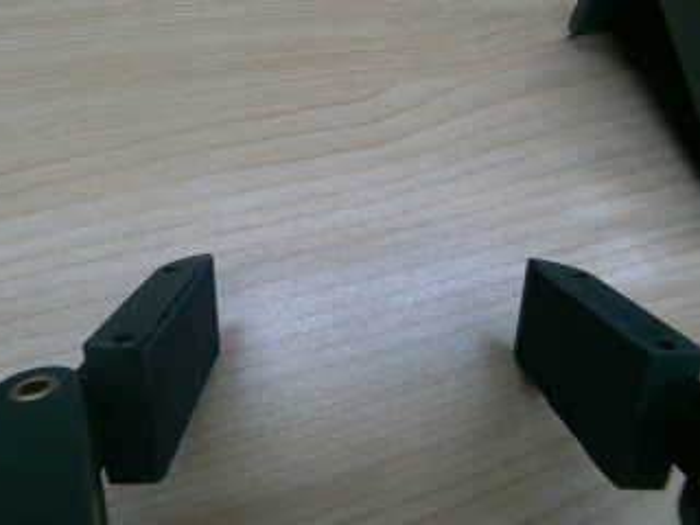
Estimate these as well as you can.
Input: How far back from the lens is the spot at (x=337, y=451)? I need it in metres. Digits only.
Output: 0.100
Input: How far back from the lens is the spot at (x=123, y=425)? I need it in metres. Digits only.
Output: 0.065
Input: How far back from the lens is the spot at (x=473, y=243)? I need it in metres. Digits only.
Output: 0.126
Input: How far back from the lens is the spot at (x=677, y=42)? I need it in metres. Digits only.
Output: 0.136
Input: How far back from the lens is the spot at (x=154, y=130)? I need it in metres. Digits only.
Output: 0.139
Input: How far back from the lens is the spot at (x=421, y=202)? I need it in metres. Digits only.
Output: 0.132
